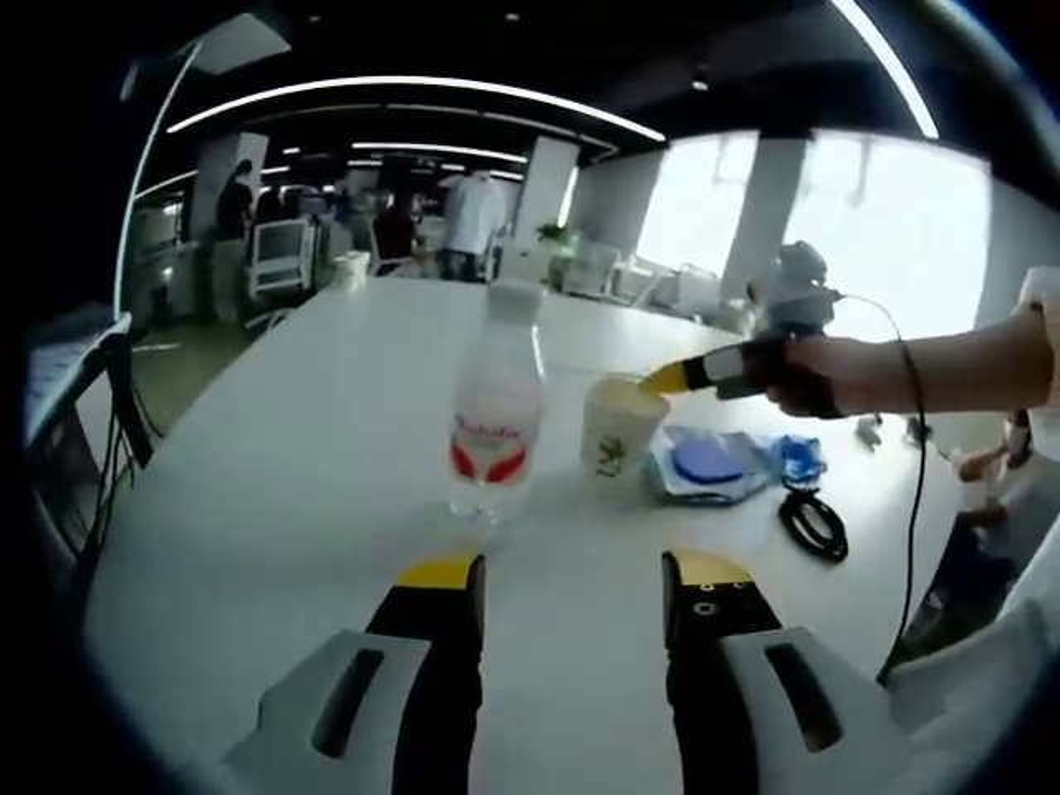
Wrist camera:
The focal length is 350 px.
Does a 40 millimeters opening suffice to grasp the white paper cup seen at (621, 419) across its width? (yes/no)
No.
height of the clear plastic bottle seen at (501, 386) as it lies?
Its top is 173 millimeters up.
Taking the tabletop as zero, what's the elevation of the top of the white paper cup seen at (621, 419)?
It reaches 96 millimeters.
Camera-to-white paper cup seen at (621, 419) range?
Around 266 millimeters.
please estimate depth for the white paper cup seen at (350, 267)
703 millimeters from the camera.
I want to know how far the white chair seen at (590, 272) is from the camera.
Its depth is about 3217 millimeters.
